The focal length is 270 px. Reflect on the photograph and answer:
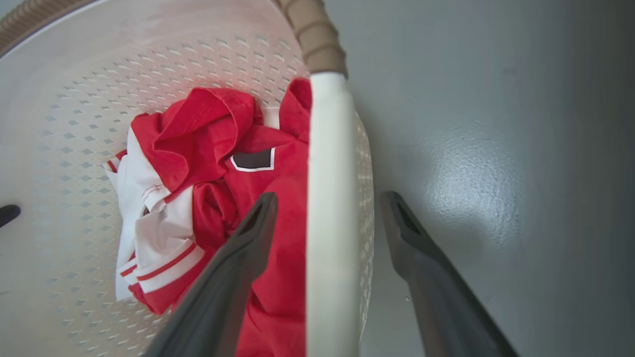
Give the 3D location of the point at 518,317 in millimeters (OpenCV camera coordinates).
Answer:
(133, 92, 168)

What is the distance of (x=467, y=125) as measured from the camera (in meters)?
0.180

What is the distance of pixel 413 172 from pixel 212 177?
0.149 metres

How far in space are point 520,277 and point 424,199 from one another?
0.078 metres

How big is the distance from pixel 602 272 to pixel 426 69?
17.1 centimetres

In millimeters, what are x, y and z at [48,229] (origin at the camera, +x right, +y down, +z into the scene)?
(-219, 42, 207)

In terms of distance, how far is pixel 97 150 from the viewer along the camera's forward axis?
223 millimetres

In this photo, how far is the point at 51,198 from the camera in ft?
0.689

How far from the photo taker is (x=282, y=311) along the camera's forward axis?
0.451ft

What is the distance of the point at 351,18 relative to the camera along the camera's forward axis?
21.1cm

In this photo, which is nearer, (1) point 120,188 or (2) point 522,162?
(2) point 522,162

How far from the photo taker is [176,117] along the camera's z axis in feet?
0.629

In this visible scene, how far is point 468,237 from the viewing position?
17.9 centimetres

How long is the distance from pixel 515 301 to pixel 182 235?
0.233 meters

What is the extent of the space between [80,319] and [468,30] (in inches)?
14.30

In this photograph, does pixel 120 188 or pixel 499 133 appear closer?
pixel 499 133

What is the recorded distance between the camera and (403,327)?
193mm

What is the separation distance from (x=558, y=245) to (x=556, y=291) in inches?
1.17

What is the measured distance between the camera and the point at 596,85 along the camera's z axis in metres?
0.150

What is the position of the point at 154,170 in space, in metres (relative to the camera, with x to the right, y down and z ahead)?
(-0.125, -0.006, 0.202)
